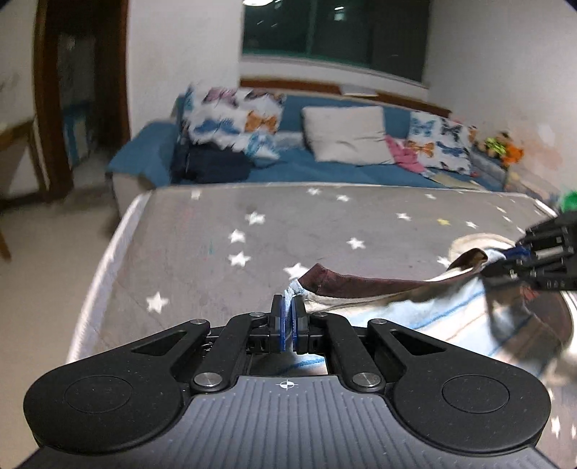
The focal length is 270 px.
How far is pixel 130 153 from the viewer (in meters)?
1.016

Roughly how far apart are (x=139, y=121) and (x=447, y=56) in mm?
2967

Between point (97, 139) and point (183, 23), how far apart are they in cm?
218.9

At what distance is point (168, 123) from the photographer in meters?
1.405

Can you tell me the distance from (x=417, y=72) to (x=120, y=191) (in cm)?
309.9

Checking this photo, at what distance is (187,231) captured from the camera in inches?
14.06

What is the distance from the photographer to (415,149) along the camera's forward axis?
1810mm

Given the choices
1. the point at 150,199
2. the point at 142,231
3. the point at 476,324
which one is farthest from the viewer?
the point at 150,199

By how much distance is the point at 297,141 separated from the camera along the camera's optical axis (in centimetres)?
174.8

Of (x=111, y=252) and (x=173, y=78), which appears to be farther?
(x=173, y=78)

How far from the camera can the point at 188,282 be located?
28.0 cm

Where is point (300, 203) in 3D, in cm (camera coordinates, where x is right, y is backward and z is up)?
(2.3, -44.5, 5.8)

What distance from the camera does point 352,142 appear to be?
1.679 m

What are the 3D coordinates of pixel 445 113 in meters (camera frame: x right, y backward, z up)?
(1.631, -2.219, 1.291)

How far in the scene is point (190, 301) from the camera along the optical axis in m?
0.259

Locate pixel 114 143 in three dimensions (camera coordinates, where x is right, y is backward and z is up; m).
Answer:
(-2.207, -2.776, 1.210)

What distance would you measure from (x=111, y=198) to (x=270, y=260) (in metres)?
2.017

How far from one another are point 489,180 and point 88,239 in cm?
291.9

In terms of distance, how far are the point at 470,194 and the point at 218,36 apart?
1752mm

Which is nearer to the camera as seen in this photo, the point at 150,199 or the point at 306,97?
the point at 150,199

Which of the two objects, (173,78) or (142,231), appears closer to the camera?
(142,231)

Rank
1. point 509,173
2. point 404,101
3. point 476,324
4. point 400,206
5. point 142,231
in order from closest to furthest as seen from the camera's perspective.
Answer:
1. point 476,324
2. point 142,231
3. point 400,206
4. point 509,173
5. point 404,101

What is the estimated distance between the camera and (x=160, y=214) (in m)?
0.389
